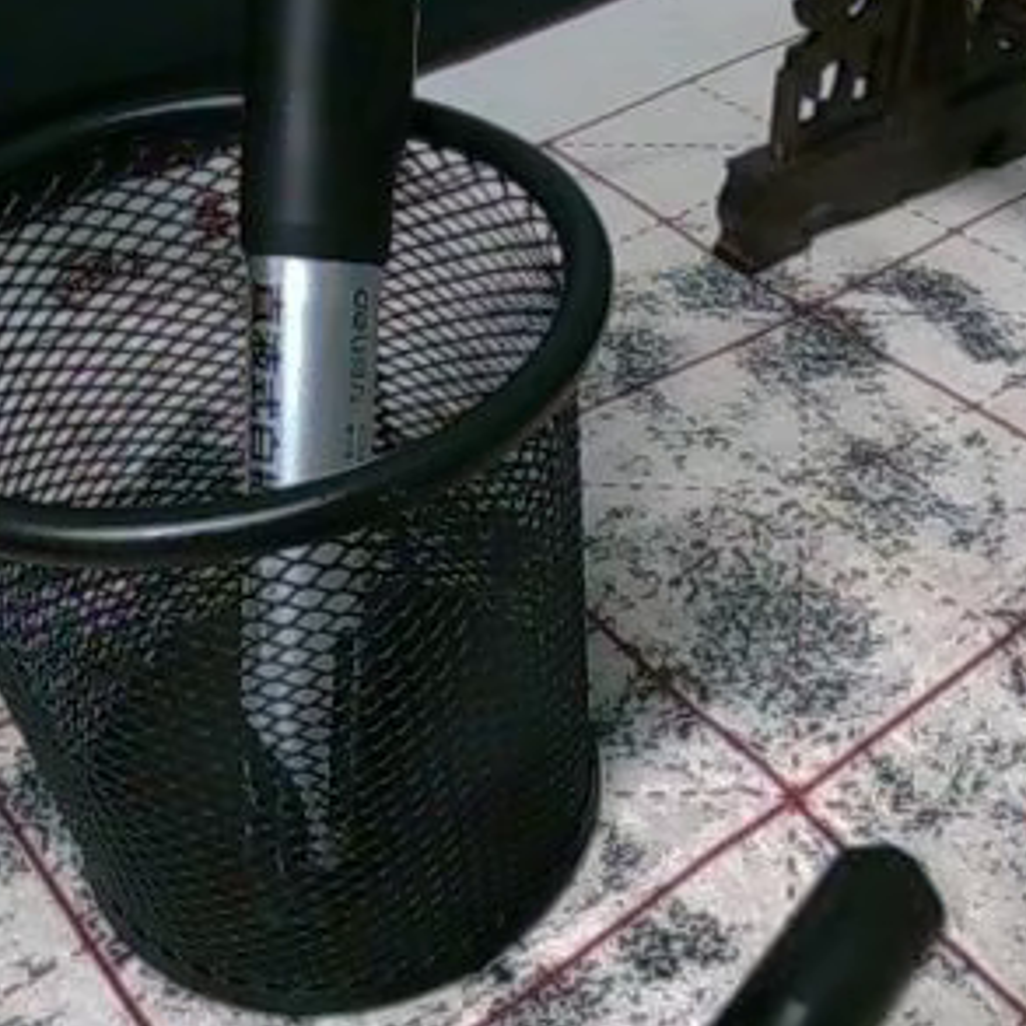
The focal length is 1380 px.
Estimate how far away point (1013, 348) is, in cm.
29.8
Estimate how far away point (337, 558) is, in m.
0.14
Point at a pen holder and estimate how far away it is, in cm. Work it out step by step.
Position in the image: (26, 355)
Edges: (185, 983), (209, 101)
Size in pixels = √((209 - 185)² + (983 - 101)²) = 882 px
True size ≈ 12.2 cm
Distance = focal length · true size / size in pixels = 1380 · 12.2 / 882 = 19.1 cm
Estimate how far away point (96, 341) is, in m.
0.20
